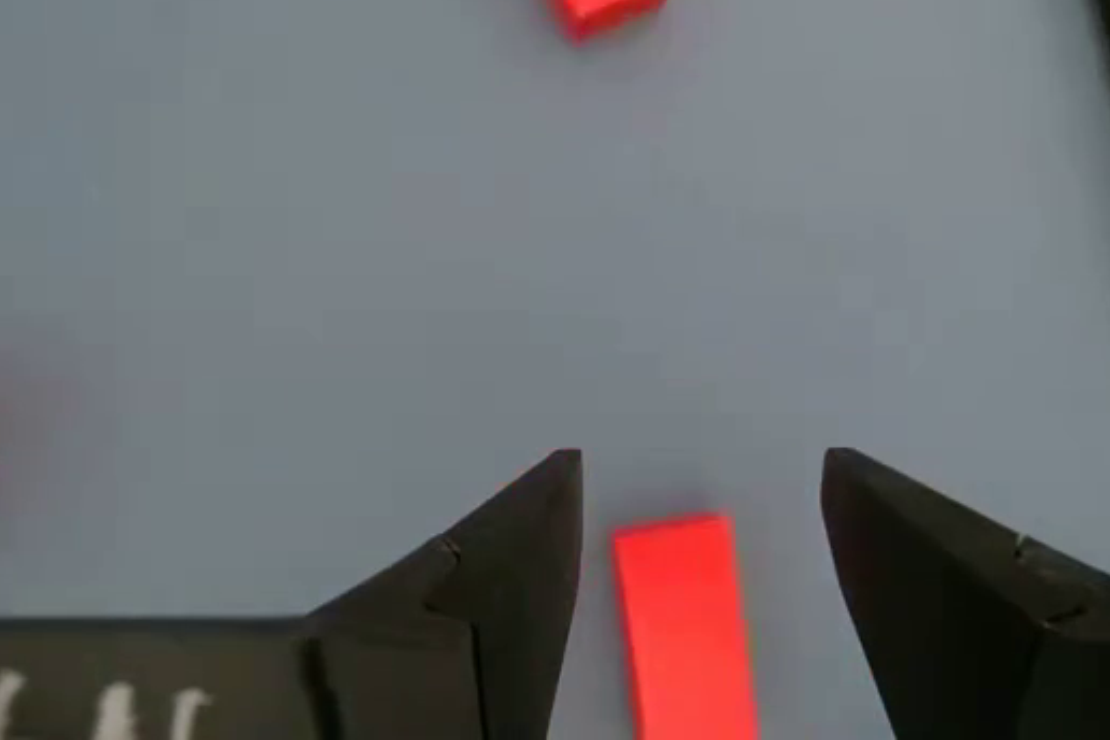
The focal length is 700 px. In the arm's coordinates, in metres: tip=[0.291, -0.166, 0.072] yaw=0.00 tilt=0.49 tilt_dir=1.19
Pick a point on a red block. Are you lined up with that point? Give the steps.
Red block: at (672, 556)
Spot straight below the gripper: (618, 451)
Offset right in the image ≈ 0.011 m
Offset up in the image ≈ -0.025 m
Image right, in the arm's axes = (cos(yaw), sin(yaw)) = (cos(0.00), sin(0.00)) = (1.000, 0.000)
Image up, in the arm's axes = (-sin(yaw), cos(yaw)) = (0.000, 1.000)
Move = offset right × image right + offset up × image up = 0.011 × (1.000, 0.000) + (-0.025) × (0.000, 1.000) = (0.011, -0.025) m
Goal = tip + move = (0.291, -0.166) + (0.011, -0.025) = (0.302, -0.191) m
Length of the move = √(0.011² + (-0.025)²) = 0.027 m
Lined up (within 0.02 m)? 0.027 ≥ 0.02, so no
